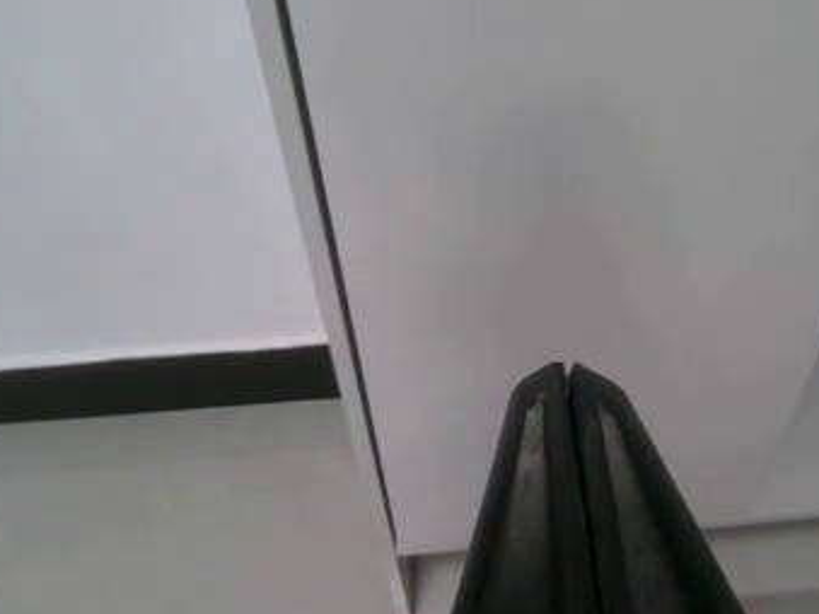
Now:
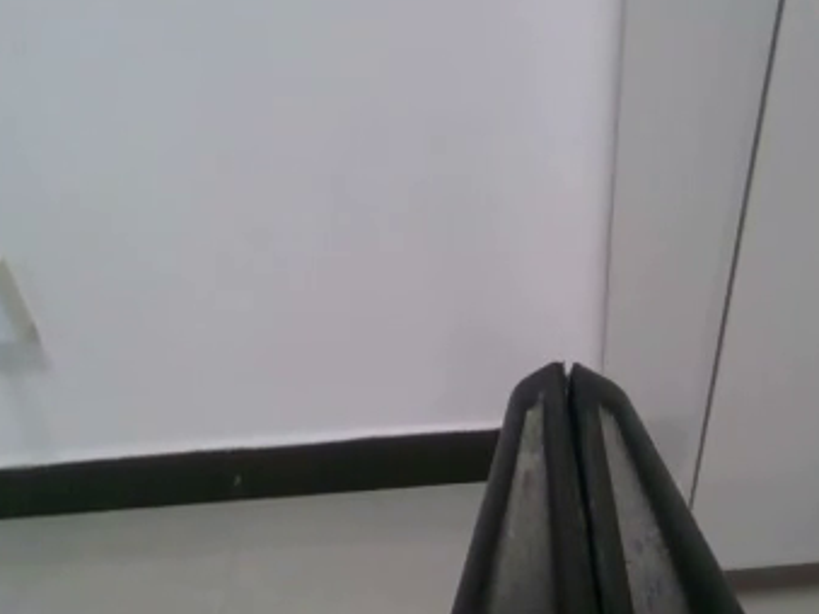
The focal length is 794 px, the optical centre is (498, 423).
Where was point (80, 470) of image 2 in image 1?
out of view
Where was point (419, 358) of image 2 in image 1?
[149, 274]
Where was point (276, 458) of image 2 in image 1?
[10, 382]
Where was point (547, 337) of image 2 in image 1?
[298, 250]
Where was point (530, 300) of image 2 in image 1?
[266, 208]
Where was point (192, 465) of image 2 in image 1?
out of view
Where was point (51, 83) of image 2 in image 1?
out of view
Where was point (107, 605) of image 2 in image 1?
out of view
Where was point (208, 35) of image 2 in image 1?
out of view
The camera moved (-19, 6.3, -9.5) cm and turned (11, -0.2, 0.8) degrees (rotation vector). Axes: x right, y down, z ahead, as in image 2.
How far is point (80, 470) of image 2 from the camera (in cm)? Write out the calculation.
In image 1: out of view, so can't triangulate
Depth by eye ≈ 72.0 cm
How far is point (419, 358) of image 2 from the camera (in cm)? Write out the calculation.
In image 1: (149, 274)
Lens distortion: small
Corrected for the turn = (149, 274) rotated by (-11, 0.2, -0.8) degrees = (157, 433)
Parallax in x = 157 − 419 = -262 px
Pixels from centre = 157 − 498 = -341 px
Depth = (focal length × move right − pixels from centre × move ahead) / parallax = (794 × (-19) − (-341) × (-9.5)) / (-262) = (-15086 − 3239.5) / (-262) = -18325.5 / (-262) = 69.9 cm
